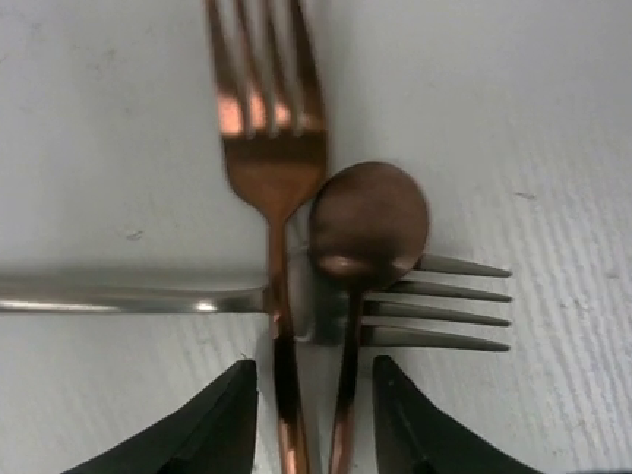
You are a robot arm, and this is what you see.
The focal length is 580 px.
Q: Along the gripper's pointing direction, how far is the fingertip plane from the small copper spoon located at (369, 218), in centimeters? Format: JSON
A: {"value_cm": 1.6}
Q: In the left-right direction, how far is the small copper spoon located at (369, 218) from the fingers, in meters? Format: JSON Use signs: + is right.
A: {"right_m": 0.013}
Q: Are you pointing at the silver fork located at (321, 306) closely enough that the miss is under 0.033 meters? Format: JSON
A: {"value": true}
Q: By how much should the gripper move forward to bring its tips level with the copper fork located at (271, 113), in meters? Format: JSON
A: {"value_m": 0.038}
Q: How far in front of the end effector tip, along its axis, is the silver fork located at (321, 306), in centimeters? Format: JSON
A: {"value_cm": 1.0}
